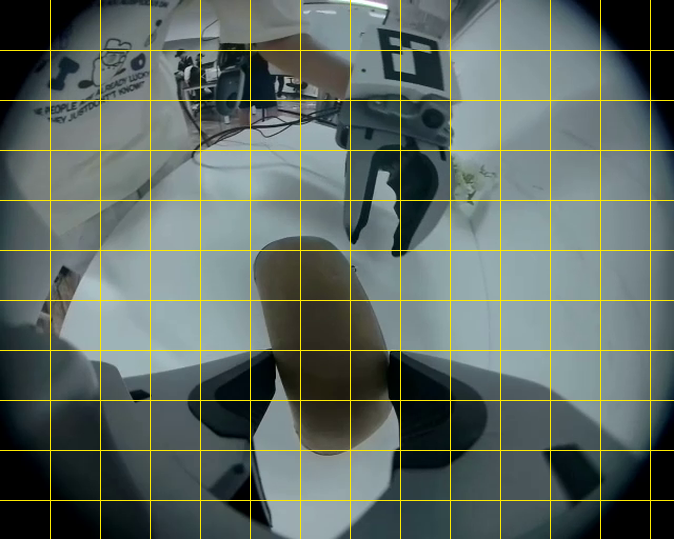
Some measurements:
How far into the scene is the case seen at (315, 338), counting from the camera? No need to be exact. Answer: 4 inches from the camera.
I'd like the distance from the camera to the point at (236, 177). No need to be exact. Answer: The depth is 8 inches.
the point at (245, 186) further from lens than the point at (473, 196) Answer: no
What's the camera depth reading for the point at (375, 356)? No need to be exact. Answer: I'd estimate 4 inches.
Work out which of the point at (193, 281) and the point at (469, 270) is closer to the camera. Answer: The point at (193, 281) is closer.
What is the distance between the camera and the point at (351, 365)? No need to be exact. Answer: Roughly 4 inches.
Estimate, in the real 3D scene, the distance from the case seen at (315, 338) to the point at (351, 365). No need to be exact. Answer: roughly 1 inch
